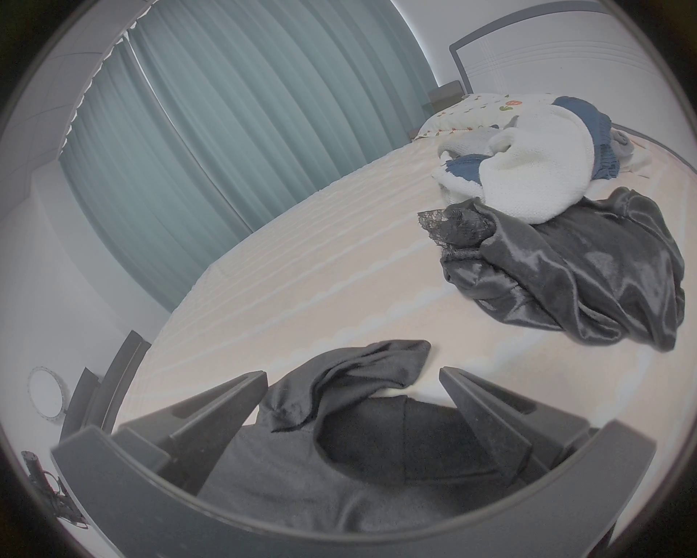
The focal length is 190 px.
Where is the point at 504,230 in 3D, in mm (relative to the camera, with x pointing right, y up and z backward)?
(105, 32, -102)

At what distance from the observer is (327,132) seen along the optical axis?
3.378 ft

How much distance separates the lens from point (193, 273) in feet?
4.889

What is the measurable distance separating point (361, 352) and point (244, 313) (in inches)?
11.25

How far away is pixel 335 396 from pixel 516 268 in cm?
14.5

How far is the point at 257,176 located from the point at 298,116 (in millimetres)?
487

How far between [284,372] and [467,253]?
0.203 metres

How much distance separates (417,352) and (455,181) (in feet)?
0.599

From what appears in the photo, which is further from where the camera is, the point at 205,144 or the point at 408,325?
the point at 205,144

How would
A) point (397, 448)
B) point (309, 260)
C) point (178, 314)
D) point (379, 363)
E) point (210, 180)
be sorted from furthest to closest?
1. point (210, 180)
2. point (178, 314)
3. point (309, 260)
4. point (379, 363)
5. point (397, 448)

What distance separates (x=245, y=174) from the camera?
111.6 centimetres

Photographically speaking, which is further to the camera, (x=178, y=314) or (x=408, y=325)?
(x=178, y=314)

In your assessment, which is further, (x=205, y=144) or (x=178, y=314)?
(x=205, y=144)

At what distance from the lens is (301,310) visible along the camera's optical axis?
0.243m

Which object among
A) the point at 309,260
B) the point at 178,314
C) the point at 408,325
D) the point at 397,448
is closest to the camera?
the point at 397,448

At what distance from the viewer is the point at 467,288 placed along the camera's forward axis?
12.9 cm

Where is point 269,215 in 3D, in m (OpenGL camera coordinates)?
(-0.588, 0.478, -1.310)

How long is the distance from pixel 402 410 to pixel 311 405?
0.199 ft

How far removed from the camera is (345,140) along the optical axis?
107.4 cm

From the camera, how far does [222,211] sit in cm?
122.8

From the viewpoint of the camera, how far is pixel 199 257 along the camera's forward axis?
1.413 metres

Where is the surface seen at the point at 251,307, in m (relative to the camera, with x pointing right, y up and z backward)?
(-0.179, -0.053, -0.324)

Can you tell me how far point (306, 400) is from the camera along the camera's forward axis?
0.114 m
